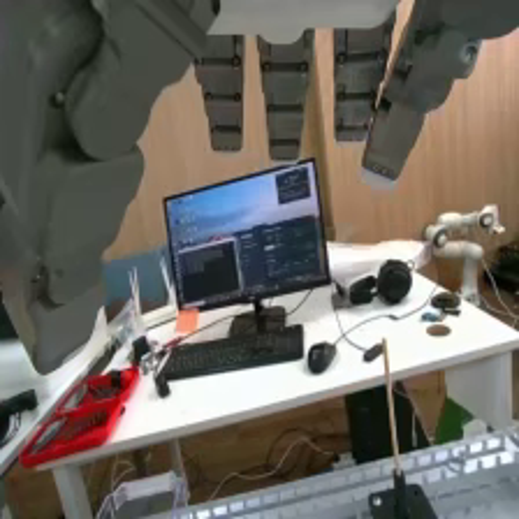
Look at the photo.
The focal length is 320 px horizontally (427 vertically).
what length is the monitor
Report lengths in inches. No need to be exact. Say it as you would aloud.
twenty-one inches
